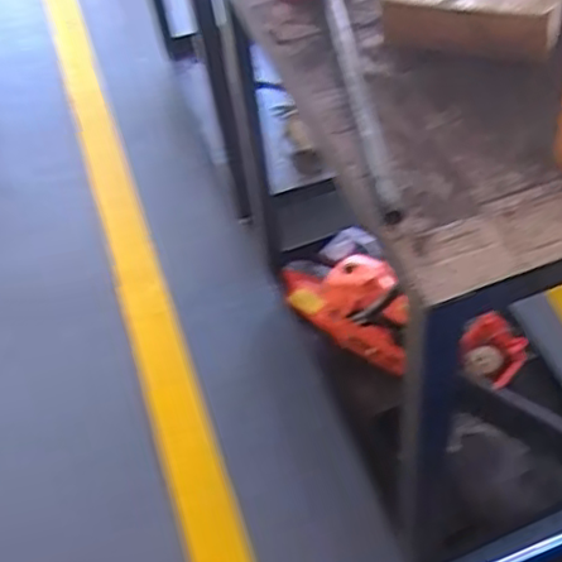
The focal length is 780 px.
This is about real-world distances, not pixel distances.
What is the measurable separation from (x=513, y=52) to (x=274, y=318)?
97.3cm

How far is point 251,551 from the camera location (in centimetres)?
170.8

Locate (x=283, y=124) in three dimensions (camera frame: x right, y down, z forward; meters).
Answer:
(0.010, -0.434, 2.171)

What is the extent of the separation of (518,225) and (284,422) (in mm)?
1054

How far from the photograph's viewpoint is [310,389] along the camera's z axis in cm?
176.9

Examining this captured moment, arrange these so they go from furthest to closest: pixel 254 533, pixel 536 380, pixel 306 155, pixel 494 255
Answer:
pixel 306 155 > pixel 254 533 > pixel 536 380 > pixel 494 255

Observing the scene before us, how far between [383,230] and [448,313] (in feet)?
0.436

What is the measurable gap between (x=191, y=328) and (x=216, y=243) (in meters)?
0.233

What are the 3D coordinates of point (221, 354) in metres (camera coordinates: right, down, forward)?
(-0.144, 0.182, 1.978)

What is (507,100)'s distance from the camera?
1.018 meters

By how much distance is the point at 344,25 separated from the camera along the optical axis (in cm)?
111.5

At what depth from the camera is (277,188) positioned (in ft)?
6.668

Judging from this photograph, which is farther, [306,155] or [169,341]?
[306,155]

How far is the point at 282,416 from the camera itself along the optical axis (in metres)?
1.816

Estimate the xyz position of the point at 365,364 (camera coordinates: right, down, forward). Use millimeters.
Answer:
(179, 175, 1629)

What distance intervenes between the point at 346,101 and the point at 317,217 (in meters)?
0.938

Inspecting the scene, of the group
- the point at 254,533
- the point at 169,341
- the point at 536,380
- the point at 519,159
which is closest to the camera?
the point at 519,159

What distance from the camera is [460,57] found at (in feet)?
3.590

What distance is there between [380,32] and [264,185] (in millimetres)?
857

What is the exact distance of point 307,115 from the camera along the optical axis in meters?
1.088

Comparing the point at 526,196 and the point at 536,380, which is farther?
the point at 536,380

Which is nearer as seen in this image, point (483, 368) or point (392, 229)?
point (392, 229)

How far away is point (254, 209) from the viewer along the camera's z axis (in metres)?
2.011
